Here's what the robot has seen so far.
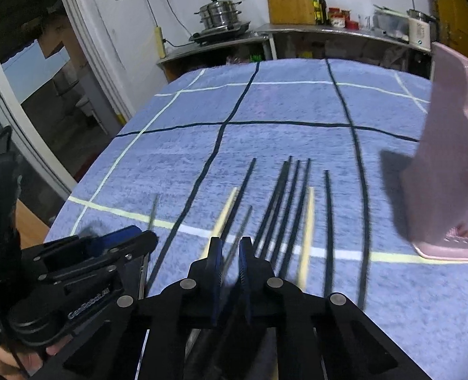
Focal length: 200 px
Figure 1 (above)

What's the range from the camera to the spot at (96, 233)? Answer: 0.198m
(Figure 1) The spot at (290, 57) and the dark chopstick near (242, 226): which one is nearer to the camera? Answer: The dark chopstick near (242, 226)
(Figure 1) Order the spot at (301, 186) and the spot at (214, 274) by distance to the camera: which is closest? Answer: The spot at (214, 274)
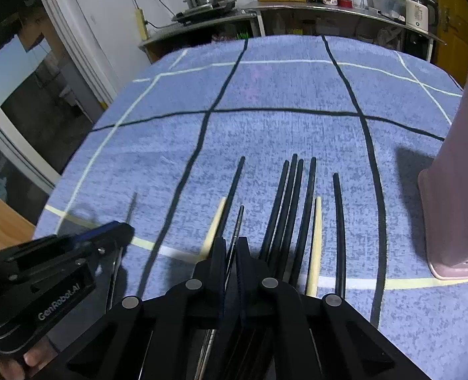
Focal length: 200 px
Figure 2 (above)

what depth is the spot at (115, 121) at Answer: 0.279m
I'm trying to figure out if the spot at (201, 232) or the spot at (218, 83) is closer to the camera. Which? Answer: The spot at (201, 232)
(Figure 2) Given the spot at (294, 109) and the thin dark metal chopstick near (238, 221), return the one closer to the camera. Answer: The thin dark metal chopstick near (238, 221)
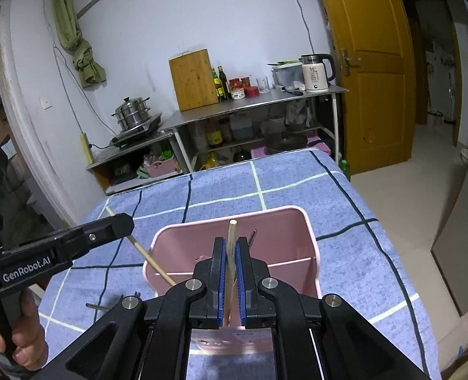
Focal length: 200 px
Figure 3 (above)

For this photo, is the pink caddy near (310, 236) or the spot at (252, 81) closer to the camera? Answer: The pink caddy near (310, 236)
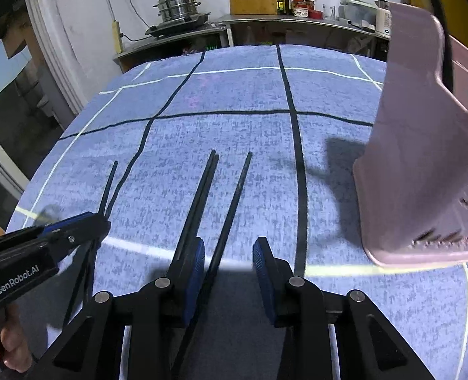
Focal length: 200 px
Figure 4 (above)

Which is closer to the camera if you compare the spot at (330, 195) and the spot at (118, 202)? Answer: The spot at (330, 195)
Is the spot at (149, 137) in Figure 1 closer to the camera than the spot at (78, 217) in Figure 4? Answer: No
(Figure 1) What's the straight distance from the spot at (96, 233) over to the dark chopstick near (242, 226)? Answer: 0.173m
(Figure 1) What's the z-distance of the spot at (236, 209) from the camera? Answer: 0.179m
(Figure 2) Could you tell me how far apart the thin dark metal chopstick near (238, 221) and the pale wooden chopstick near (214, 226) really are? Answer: 0.017m
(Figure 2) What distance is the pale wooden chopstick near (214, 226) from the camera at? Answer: 0.146m
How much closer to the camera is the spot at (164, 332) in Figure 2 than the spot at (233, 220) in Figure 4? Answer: 0.091m
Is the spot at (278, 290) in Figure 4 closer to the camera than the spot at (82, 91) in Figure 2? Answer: Yes
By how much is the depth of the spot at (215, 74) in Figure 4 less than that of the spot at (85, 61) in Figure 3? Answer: 0.743m
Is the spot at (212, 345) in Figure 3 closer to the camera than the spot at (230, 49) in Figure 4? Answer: Yes
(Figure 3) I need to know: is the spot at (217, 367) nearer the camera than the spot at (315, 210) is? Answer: Yes
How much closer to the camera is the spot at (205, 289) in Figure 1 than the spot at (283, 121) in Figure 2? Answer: 0.112m
